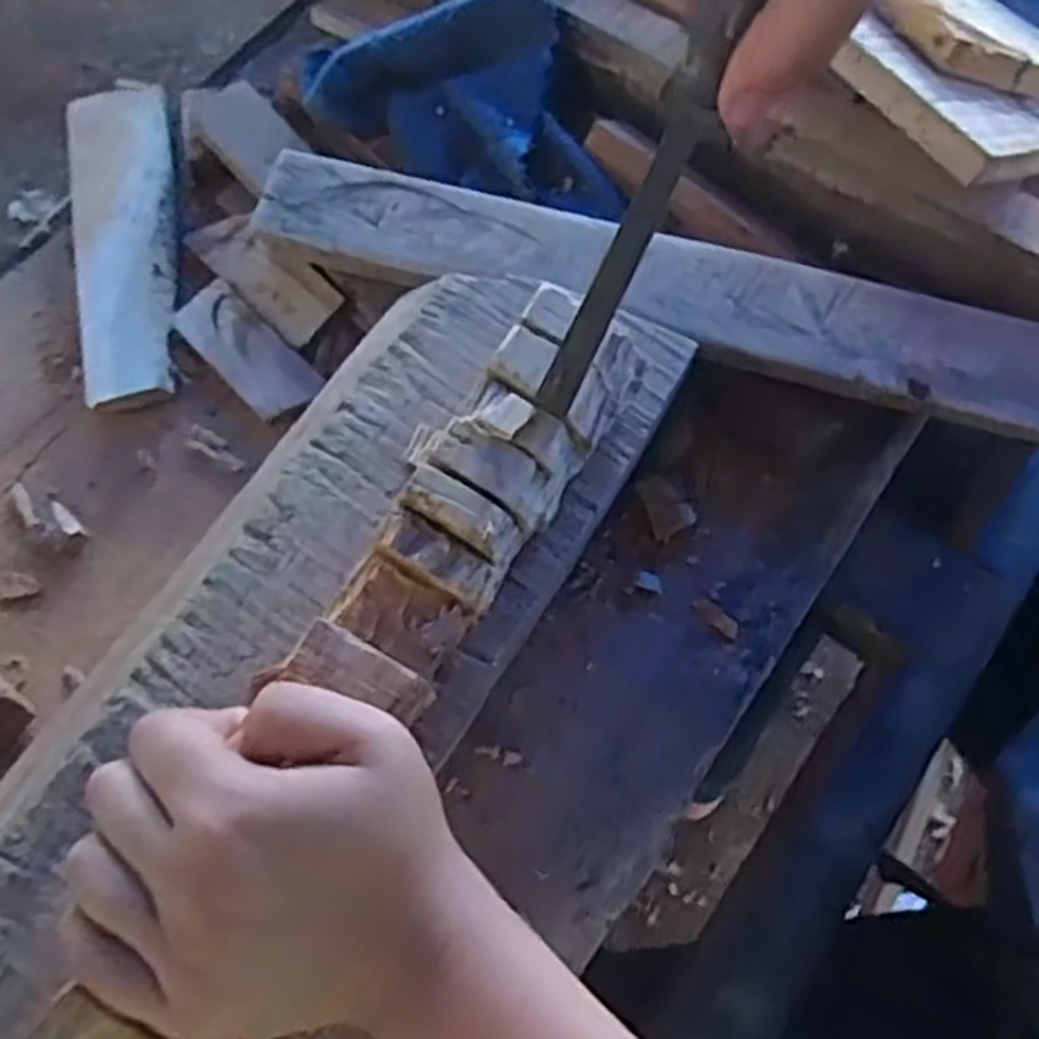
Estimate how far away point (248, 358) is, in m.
0.477
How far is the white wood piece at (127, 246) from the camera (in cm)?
49.3
